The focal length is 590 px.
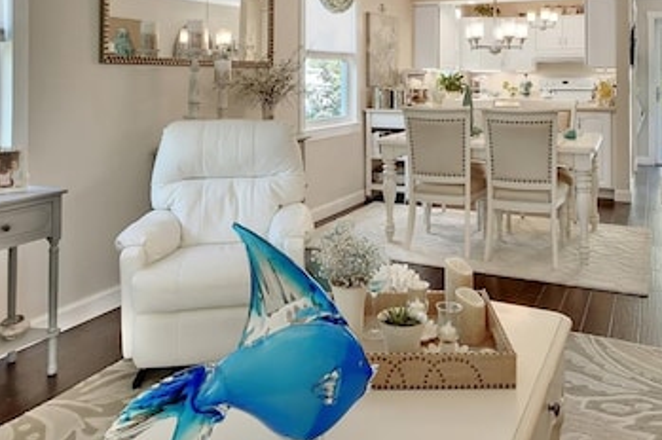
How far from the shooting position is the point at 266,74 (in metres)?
4.29

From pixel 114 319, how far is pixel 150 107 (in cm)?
124

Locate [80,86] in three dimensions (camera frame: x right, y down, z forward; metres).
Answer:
(-1.30, -0.72, 3.21)

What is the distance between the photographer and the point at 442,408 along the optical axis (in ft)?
4.49

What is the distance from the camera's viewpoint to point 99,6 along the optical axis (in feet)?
10.6

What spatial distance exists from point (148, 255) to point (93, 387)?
560mm

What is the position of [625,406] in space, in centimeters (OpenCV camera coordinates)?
(113, 71, 225)

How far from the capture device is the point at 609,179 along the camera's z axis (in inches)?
236

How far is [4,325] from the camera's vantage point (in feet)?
9.16

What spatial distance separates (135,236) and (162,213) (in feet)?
0.95

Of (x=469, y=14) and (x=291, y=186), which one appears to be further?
(x=469, y=14)

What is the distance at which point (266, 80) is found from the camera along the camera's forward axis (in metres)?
4.27

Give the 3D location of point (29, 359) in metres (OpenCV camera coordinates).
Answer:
(-1.34, 0.61, 2.92)

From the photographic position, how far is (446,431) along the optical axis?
1281 mm

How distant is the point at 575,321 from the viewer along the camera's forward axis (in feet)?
10.1

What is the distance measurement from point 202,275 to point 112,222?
49.0 inches

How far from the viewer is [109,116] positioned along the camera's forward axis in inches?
134

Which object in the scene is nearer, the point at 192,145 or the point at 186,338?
the point at 186,338

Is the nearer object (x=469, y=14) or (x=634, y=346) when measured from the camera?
(x=634, y=346)

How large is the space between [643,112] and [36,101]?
324 inches

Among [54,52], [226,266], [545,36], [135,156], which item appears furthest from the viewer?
[545,36]

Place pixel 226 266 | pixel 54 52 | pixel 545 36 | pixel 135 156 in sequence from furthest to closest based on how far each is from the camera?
pixel 545 36 → pixel 135 156 → pixel 54 52 → pixel 226 266

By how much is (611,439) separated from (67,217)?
272 centimetres
